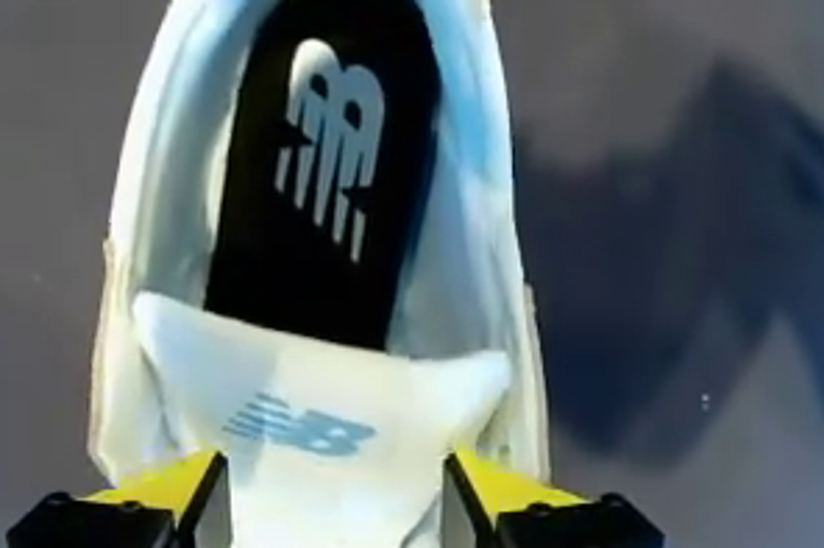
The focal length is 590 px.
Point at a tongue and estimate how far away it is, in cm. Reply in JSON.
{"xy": [363, 404], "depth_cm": 10.9}
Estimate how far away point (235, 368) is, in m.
0.11
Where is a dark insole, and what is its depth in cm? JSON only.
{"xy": [338, 98], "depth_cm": 15.8}
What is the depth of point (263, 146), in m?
0.16
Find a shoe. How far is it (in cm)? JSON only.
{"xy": [318, 307], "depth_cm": 16.5}
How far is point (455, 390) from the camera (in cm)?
10.8
